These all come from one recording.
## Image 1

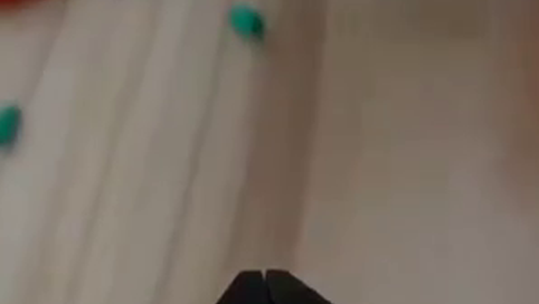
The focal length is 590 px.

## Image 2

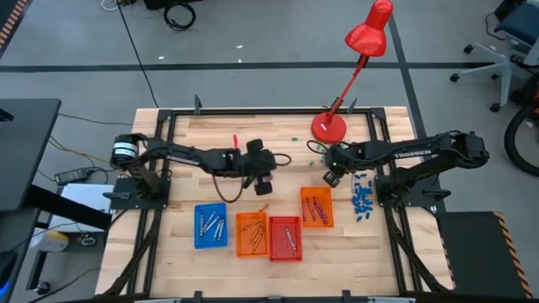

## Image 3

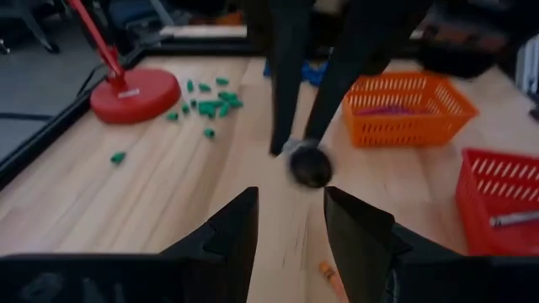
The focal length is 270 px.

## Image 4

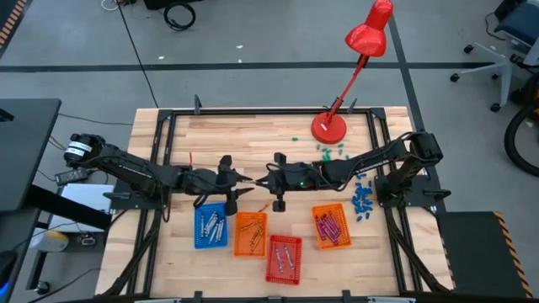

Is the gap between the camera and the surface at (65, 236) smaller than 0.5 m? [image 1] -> yes
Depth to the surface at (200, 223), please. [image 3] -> About 0.295 m from the camera.
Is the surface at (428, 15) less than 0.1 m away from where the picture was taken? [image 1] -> no
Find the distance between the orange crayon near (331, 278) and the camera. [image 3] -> That's 0.242 m.
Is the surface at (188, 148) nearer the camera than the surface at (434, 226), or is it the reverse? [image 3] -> That's the surface at (434, 226).
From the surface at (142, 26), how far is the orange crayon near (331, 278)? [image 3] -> 2.322 m or so.
